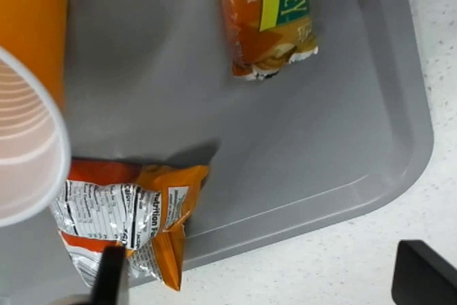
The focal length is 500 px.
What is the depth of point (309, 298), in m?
0.470
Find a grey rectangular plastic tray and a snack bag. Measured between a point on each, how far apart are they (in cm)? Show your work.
Grey rectangular plastic tray: at (313, 138), depth ≈ 32.1 cm
Snack bag: at (125, 204), depth ≈ 30.9 cm
Offset in the image plane ≈ 12.8 cm
Depth offset = 32.1 - 30.9 = 1.2 cm
Straight-line distance = sqrt(offset in the image plane^2 + depth offset^2) = sqrt(12.8^2 + 1.2^2) = 12.9 cm
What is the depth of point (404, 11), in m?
0.242
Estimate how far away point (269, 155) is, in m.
0.331
